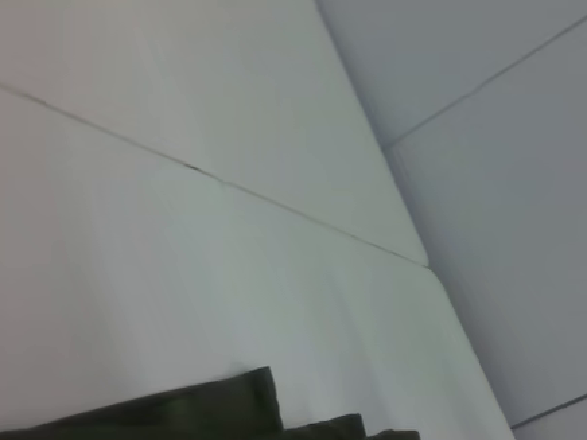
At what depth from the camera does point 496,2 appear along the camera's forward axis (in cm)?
99.5

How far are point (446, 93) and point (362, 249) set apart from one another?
31.5 centimetres

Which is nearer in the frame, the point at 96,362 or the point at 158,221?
the point at 96,362

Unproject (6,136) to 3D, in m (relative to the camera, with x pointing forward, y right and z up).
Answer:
(0.419, -0.145, 0.042)

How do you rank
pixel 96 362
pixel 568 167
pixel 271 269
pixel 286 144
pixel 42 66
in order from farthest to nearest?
1. pixel 568 167
2. pixel 286 144
3. pixel 271 269
4. pixel 42 66
5. pixel 96 362

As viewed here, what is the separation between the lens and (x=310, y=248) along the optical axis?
26.62 inches

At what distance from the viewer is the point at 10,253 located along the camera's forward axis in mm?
375

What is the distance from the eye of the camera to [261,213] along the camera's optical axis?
2.069ft

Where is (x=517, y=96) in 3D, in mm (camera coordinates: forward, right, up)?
(965, 261, 144)

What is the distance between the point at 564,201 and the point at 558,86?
133mm

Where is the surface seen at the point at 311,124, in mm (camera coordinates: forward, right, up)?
(849, 19, 99)

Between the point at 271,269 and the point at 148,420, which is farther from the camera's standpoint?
the point at 271,269

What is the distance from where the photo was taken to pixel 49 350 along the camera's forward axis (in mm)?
363

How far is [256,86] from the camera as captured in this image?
768 mm

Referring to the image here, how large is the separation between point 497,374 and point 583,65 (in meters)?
0.361

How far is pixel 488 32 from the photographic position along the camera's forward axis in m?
0.994

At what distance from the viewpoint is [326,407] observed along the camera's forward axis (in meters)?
0.555

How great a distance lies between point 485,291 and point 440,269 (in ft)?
0.196

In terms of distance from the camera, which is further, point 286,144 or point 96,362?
point 286,144

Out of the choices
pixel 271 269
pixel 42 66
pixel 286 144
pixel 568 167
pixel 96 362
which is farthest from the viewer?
pixel 568 167

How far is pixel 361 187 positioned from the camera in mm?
882

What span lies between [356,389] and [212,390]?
0.191 meters

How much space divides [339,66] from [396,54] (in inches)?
2.87
